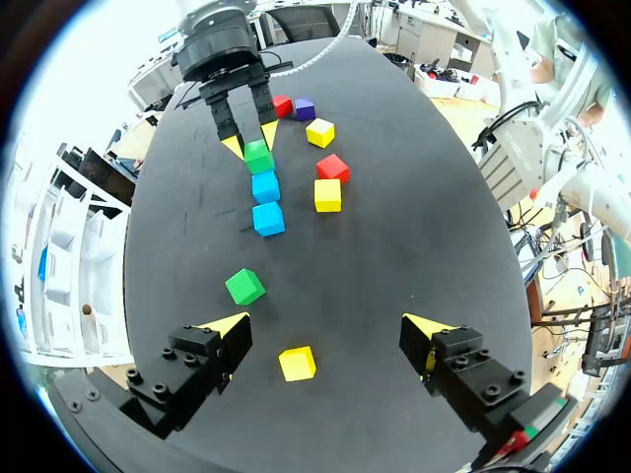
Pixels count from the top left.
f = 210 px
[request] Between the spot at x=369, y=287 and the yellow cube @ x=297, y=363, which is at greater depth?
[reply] The spot at x=369, y=287 is the more distant one.
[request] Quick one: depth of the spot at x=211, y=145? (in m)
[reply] Depth: 0.322 m.
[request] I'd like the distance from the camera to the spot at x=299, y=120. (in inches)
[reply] It's about 12.5 in away.
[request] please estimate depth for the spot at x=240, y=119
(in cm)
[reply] 33.6 cm.
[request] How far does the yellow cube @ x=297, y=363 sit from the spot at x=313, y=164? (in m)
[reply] 0.257 m or so.
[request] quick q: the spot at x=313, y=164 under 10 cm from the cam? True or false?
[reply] False
